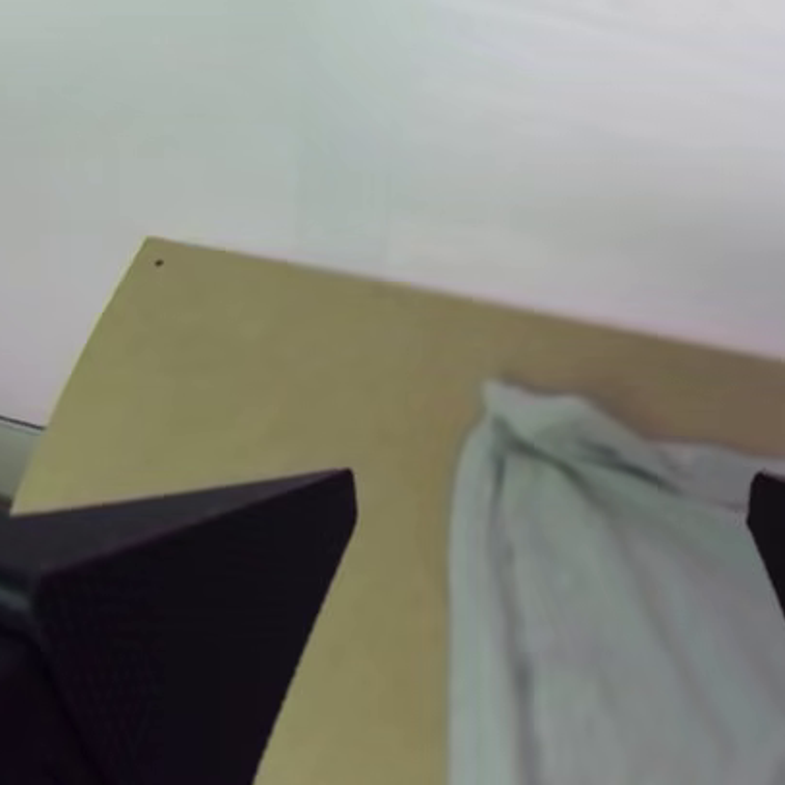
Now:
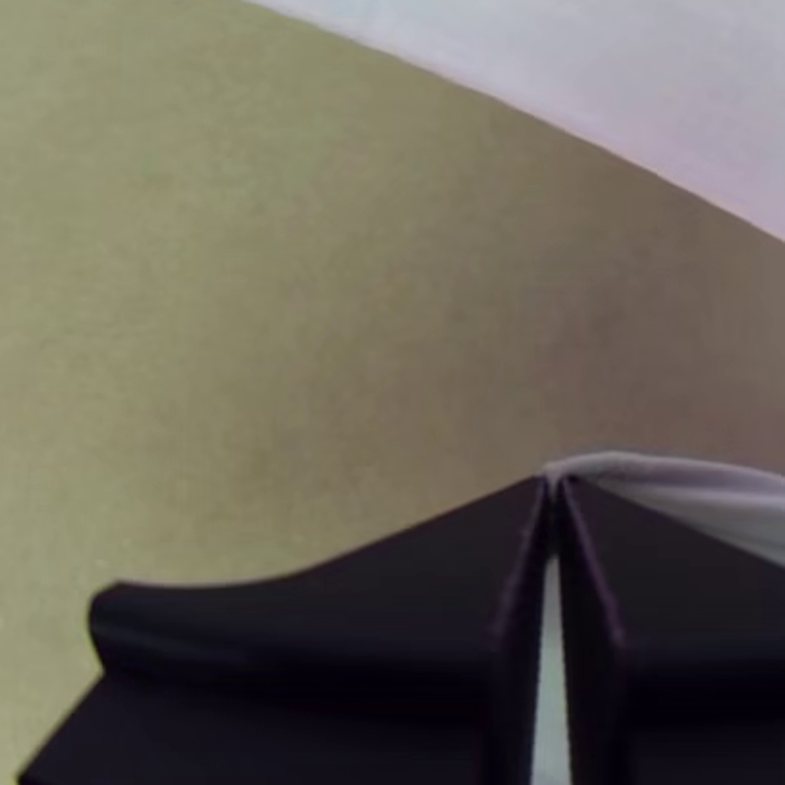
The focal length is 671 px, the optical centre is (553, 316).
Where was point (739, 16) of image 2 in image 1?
[535, 232]
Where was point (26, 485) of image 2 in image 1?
[288, 451]
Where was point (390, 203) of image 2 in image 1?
[410, 343]
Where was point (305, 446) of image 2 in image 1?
[392, 427]
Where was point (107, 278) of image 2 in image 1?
[307, 382]
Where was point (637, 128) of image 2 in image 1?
[514, 291]
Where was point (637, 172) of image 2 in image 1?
[518, 311]
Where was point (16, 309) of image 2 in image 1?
[273, 396]
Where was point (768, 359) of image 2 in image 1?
[596, 379]
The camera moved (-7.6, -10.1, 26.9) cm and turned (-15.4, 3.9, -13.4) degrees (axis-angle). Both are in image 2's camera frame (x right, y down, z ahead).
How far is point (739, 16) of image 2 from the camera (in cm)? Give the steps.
Same point in image 1: (535, 232)
Lens distortion: too large to triangulate
Estimated depth ≈ 19.3 cm
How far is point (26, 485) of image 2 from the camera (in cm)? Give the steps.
Same point in image 1: (288, 451)
Lens distortion: too large to triangulate
Estimated depth ≈ 11.2 cm
